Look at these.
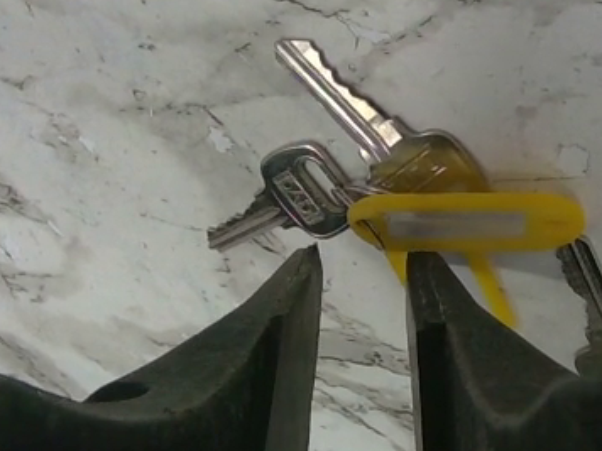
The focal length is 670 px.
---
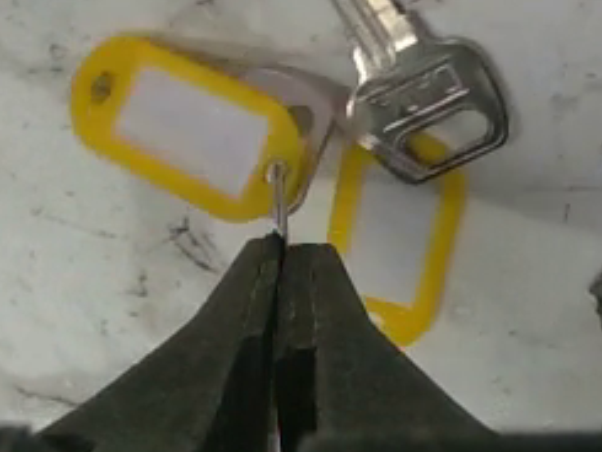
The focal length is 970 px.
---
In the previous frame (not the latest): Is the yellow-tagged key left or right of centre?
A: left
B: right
B
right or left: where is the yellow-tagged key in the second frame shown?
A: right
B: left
B
